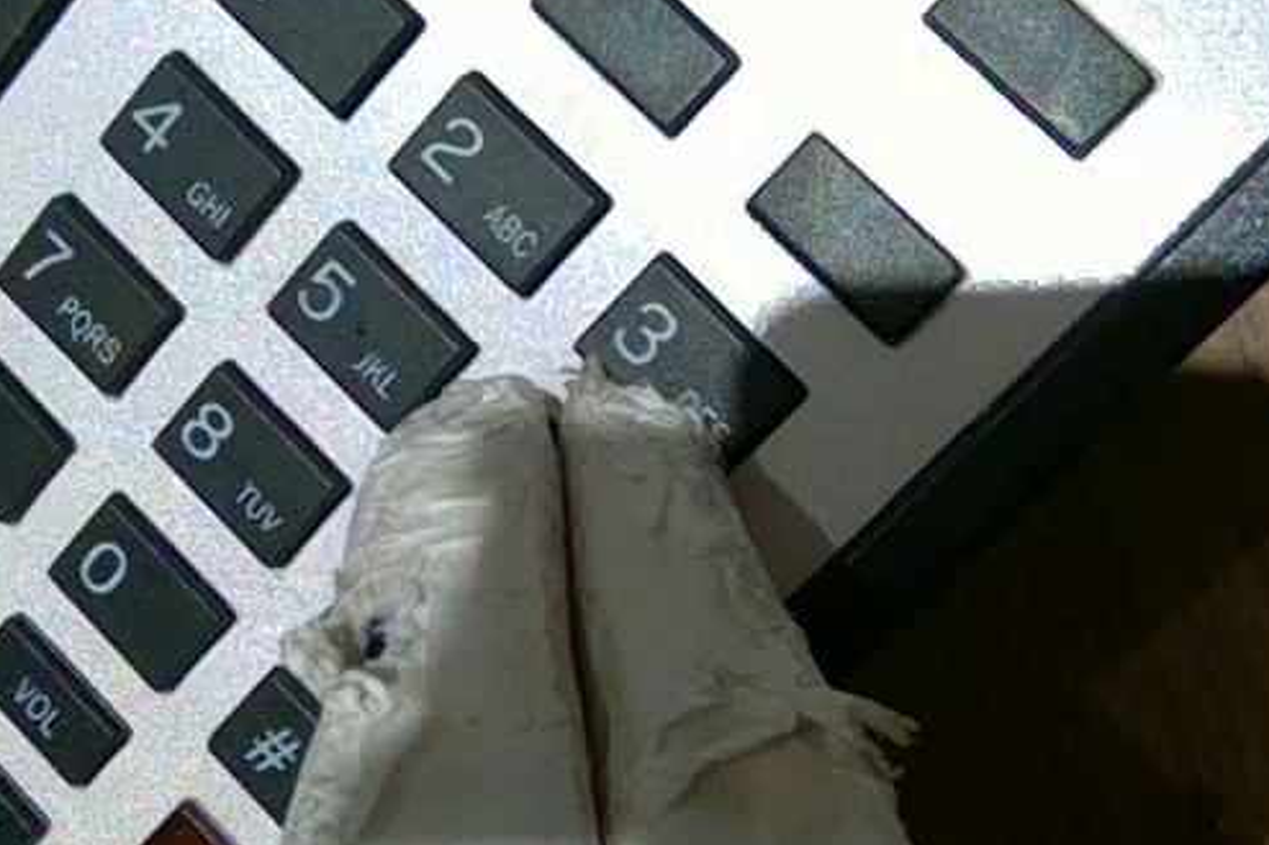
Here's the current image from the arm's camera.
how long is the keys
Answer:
Approx. 1.5 cm.
